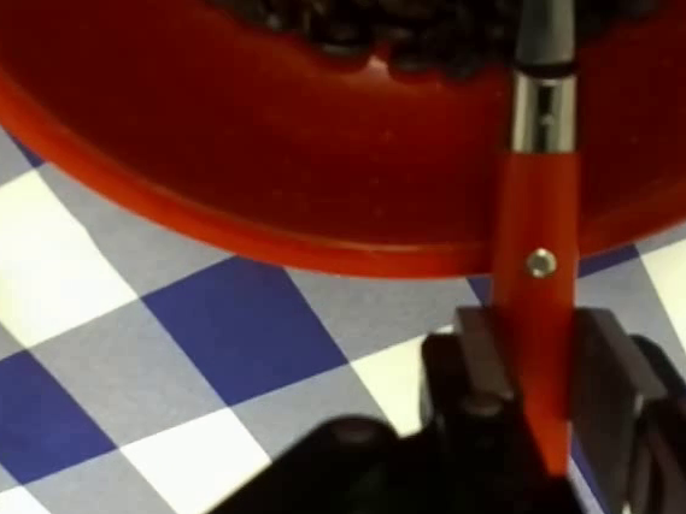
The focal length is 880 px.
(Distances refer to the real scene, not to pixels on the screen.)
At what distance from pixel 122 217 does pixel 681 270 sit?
14.0 centimetres

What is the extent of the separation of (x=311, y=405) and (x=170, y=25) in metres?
0.114

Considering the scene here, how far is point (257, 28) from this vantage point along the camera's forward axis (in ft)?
0.623

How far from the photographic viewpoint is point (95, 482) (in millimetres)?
280

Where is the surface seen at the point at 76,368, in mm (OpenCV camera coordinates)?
(-76, 32, 256)

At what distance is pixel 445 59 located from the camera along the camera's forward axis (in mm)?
187

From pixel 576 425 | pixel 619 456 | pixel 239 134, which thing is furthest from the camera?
pixel 239 134

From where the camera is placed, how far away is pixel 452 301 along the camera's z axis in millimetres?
225

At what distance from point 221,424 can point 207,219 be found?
104 millimetres

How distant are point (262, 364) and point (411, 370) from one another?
42 mm

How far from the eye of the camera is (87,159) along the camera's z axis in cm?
16.7

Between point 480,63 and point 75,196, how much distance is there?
0.107 meters

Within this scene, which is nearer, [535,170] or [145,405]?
[535,170]

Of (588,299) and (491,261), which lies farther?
(588,299)

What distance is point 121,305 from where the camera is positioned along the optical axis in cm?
24.2

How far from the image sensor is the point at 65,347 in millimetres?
252

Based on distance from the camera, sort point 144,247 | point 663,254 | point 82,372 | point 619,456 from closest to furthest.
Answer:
point 619,456, point 663,254, point 144,247, point 82,372

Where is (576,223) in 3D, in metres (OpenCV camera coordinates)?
(0.042, -0.006, 0.159)

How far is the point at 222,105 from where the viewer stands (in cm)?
18.8

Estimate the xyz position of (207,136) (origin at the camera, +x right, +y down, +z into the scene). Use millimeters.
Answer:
(-28, -25, 183)

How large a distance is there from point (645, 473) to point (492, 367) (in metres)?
0.028

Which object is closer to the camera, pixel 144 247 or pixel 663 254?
pixel 663 254

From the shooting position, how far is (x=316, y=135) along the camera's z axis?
190mm
